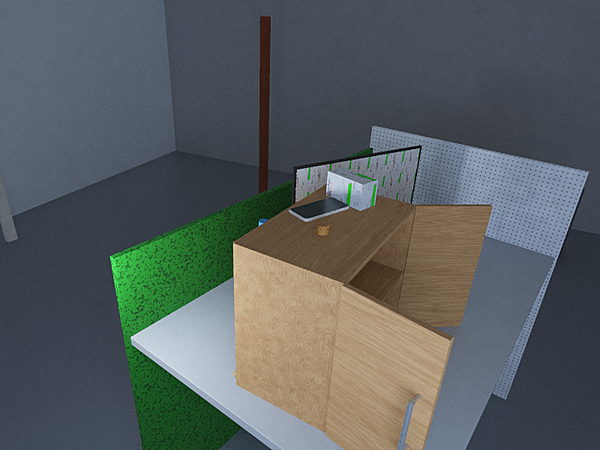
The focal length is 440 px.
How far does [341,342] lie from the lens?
0.872 meters

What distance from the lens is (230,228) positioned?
4.847 ft

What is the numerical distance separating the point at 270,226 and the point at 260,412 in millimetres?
450

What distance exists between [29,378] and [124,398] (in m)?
0.509

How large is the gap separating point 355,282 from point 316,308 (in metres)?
0.330

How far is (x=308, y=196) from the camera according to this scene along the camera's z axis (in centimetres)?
119.3

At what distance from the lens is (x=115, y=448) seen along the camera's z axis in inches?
72.48

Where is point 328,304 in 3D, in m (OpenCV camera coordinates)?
(0.055, 0.156, 0.867)

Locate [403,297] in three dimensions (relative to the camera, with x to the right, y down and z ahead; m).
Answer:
(0.309, 0.215, 1.307)

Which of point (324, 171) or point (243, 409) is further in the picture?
point (324, 171)

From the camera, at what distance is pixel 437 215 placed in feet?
3.909

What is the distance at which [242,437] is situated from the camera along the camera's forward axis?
191.8 cm

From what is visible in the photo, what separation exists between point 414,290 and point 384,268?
12.1cm

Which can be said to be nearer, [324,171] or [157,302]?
[157,302]

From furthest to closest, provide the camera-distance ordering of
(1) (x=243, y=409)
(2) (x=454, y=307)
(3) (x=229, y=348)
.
(2) (x=454, y=307)
(3) (x=229, y=348)
(1) (x=243, y=409)

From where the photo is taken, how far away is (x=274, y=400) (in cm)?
107.2

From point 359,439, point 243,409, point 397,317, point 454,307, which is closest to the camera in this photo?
point 397,317

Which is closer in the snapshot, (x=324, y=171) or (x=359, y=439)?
(x=359, y=439)

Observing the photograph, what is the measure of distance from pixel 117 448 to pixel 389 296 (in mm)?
1367

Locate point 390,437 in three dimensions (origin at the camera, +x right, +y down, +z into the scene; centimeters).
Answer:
(17.7, 41.7, 86.3)

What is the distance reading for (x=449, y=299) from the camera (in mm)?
1329

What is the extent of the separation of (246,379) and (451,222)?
27.01 inches

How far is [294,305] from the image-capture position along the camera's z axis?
0.917 m
